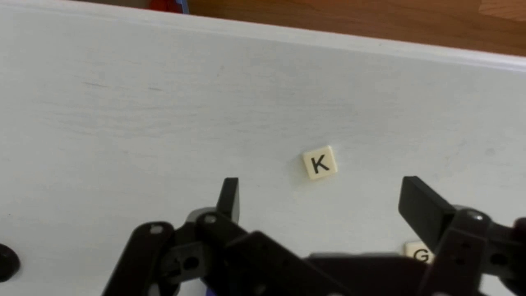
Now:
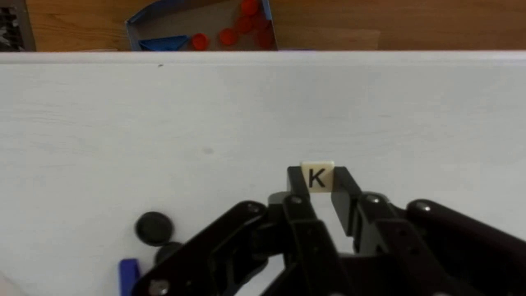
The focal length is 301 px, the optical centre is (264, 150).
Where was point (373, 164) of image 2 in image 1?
[143, 148]
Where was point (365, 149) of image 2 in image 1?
[131, 128]
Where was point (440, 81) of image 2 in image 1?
[205, 54]
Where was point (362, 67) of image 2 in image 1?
[111, 24]
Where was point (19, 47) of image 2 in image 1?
out of view
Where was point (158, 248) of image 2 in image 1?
out of view
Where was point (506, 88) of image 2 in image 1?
[280, 71]
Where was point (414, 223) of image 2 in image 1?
on the gripper
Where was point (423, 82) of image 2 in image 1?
[186, 52]
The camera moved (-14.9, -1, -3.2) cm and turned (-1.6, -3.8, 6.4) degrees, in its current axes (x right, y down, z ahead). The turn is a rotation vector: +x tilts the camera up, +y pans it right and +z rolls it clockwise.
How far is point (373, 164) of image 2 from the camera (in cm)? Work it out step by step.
In image 1: (143, 148)
Lens distortion: small
Corrected for the turn = (143, 148) rotated by (1.6, 3.8, -6.4) degrees = (166, 152)
Shift in x = 166 - 373 = -207 px
Pixels from centre = 166 - 264 = -98 px
Depth = (focal length · move right - pixels from centre · move ahead) / shift = (301 · (-14.9) - (-98) · (-3.2)) / (-207) = (-4484.9 - 313.6) / (-207) = -4798.5 / (-207) = 23.2 cm
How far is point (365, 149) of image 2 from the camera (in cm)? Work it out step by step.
In image 1: (131, 128)
Lens distortion: small
Corrected for the turn = (131, 128) rotated by (1.6, 3.8, -6.4) degrees = (152, 134)
Shift in x = 152 - 365 = -213 px
Pixels from centre = 152 - 264 = -112 px
Depth = (focal length · move right - pixels from centre · move ahead) / shift = (301 · (-14.9) - (-112) · (-3.2)) / (-213) = (-4484.9 - 358.4) / (-213) = -4843.3 / (-213) = 22.7 cm
